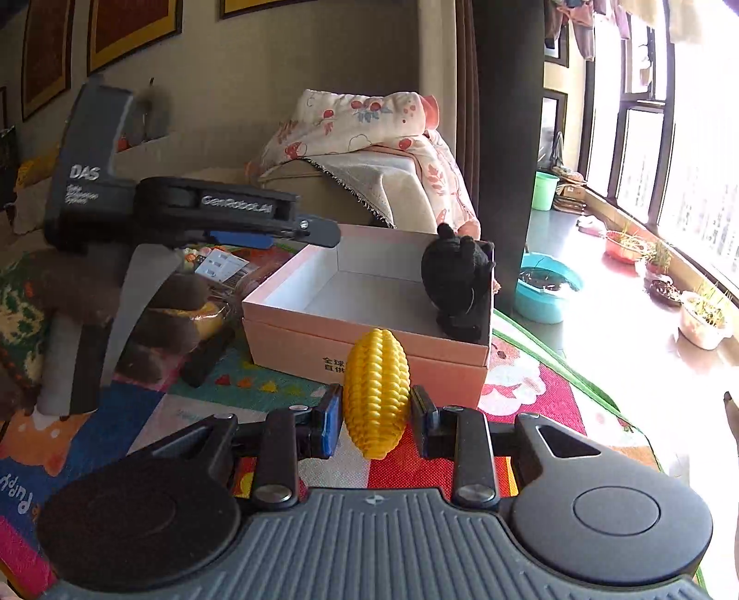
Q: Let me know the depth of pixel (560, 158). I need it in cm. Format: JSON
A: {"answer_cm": 284.8}
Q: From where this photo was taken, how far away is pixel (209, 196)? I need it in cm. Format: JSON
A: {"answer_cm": 13.3}
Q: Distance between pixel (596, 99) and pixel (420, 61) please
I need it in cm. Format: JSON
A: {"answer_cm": 306.4}
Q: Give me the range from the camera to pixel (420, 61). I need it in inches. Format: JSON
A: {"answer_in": 25.7}
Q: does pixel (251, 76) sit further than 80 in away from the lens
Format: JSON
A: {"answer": false}
